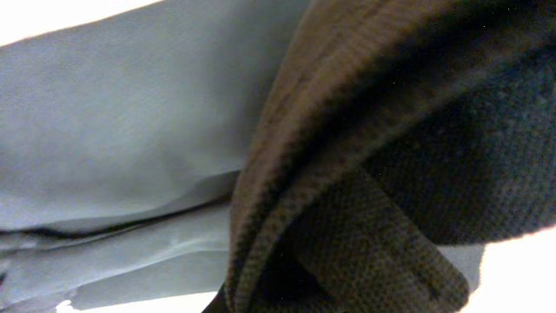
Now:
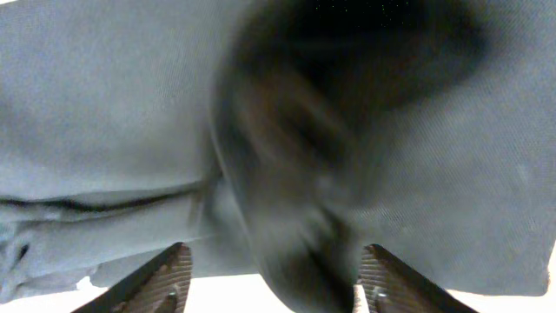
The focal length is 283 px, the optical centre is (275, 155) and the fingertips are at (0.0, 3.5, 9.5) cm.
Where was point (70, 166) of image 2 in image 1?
[46, 196]
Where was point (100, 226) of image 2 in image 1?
[76, 252]
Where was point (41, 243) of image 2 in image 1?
[18, 271]
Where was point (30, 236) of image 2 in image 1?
[7, 265]
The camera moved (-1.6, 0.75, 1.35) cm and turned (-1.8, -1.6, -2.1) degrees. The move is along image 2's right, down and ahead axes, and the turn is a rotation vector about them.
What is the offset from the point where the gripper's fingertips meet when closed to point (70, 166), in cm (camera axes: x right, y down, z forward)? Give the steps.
Match in image 1: (46, 196)
Lens distortion: small, but there's too little parallax to triangulate reliably
Depth by eye ≈ 16.7 cm
Right of the camera = (x − centre x) × depth / focal length = (70 − 275) × 16.7 / 283 = -12.1 cm
Down from the camera = (y − centre y) × depth / focal length = (166 − 155) × 16.7 / 283 = 0.6 cm
Offset = (right, down, depth) − fingertips = (-12.1, 0.6, 16.7) − (0.0, 3.5, 9.5) = (-12.1, -2.9, 7.2) cm
Between the fingers? no
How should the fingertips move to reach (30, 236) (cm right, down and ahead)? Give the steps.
Match in image 1: (7, 265)
Lens distortion: small
With the camera's turn undone = (7, 265) rotated by (1.8, 1.6, 2.1) degrees = (21, 243)
Parallax in x = 21 − 30 = -9 px, too small to triangulate
Depth by eye ≈ 18.3 cm
Right of the camera ≈ -16.0 cm
Down from the camera ≈ 5.4 cm
Offset = (right, down, depth) − fingertips = (-16.0, 5.4, 18.3) − (0.0, 3.5, 9.5) = (-16.0, 1.9, 8.8) cm
Between the fingers? no
